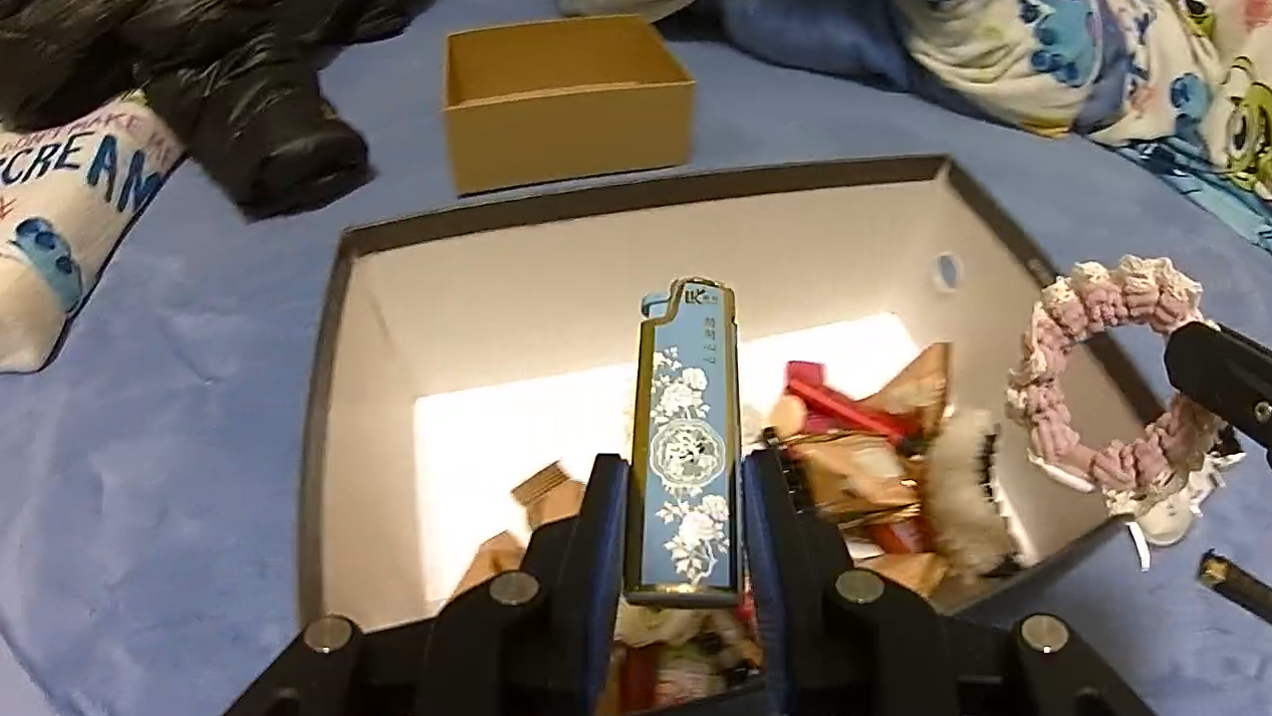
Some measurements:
Tell me how wide the blue floral lighter is. Give it in mm. A rough figure will do. Say it as you would aloud. Twenty-two millimetres
How far does the camera sit from the pink scrunchie (mm)? A rough figure will do. Say it as you would aloud. Two hundred twenty millimetres
I'm wondering how far the open box near (x=990, y=231) is from the blue floral lighter near (x=686, y=442). Give it in mm. A rough figure will do. Say it as you would aloud. Two hundred thirty-three millimetres
What's the camera's distance to the open box (mm)? A rough figure will do. Say it as you would aloud. Two hundred eighty-five millimetres
